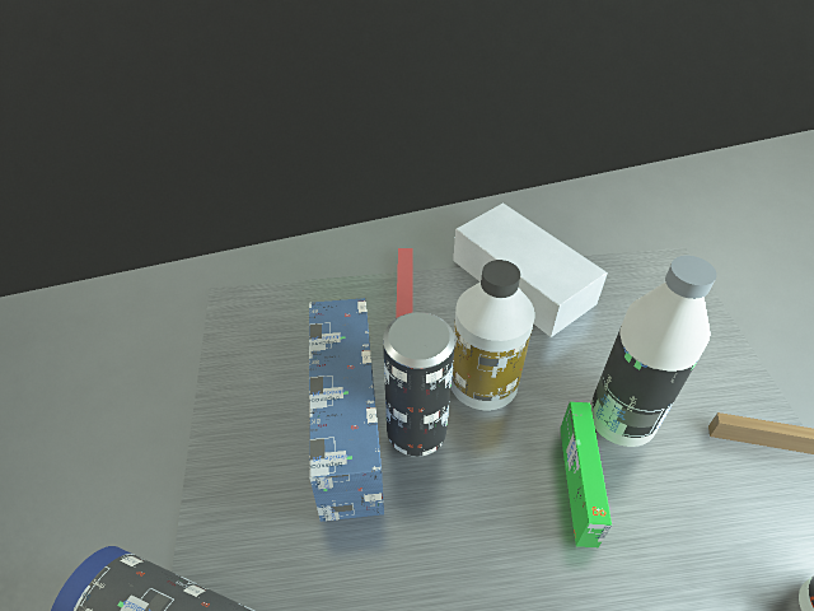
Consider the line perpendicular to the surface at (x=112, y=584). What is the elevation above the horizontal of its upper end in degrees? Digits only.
77
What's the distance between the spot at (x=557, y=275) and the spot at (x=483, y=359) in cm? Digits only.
15.6
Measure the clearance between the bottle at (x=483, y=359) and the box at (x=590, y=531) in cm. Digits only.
5.0
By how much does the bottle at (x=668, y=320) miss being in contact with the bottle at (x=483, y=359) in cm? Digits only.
6.6
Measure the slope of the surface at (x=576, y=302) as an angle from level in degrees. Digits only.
89
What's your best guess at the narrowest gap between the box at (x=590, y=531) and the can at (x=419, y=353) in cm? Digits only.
10.2
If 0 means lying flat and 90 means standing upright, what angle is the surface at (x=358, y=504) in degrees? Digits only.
90
